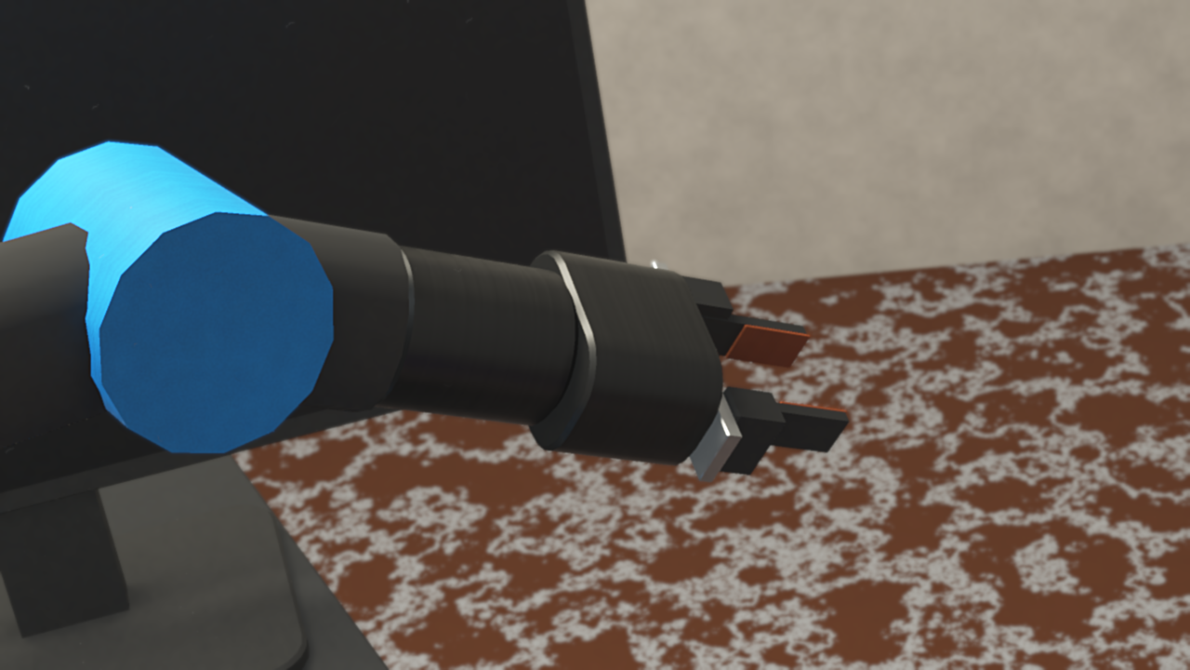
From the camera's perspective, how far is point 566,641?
2.52 meters

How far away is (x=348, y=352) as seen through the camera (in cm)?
70.0

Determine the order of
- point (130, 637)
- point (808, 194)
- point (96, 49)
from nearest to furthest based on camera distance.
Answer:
point (96, 49) → point (130, 637) → point (808, 194)

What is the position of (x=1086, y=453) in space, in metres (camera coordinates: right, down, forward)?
(0.590, 0.142, 2.705)

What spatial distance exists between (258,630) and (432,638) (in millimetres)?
1470

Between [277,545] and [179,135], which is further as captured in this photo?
[277,545]

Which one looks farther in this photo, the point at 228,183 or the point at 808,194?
the point at 808,194

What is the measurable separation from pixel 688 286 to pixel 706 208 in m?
2.39

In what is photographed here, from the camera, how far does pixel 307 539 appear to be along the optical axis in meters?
2.80

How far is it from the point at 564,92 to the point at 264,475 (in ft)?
6.41

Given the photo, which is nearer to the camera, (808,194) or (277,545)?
(277,545)

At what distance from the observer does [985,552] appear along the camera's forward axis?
2.55 metres

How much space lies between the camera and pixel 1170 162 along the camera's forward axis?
309.3 centimetres

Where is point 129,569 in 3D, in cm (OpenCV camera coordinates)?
(-24.4, 12.3, 118.1)

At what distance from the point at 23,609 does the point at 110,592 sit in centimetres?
4.3

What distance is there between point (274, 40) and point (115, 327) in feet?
1.33

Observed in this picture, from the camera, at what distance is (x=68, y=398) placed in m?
0.66

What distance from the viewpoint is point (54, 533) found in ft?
3.67

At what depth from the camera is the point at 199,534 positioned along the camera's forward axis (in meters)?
1.20

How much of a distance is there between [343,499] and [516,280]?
2.17 m

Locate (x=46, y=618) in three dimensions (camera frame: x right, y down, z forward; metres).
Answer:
(-0.277, 0.143, 1.136)

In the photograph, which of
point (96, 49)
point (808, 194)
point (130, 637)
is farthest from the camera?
point (808, 194)

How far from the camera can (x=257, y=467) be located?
298.1 centimetres
